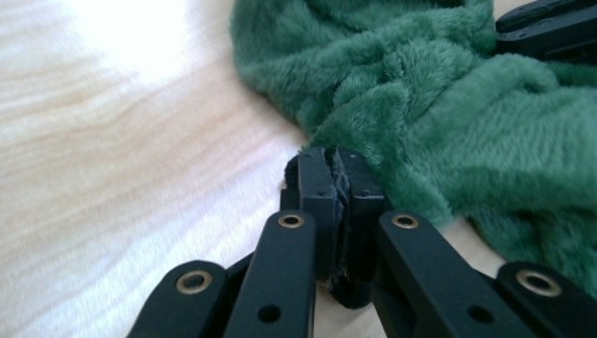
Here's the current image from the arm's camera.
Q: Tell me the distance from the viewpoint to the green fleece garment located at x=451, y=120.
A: roughly 0.110 m
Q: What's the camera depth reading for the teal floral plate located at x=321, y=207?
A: I don't see the teal floral plate anywhere in the frame.
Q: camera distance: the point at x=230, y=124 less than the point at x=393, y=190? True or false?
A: false
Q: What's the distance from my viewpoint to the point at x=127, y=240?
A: roughly 0.100 m
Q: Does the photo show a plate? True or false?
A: false
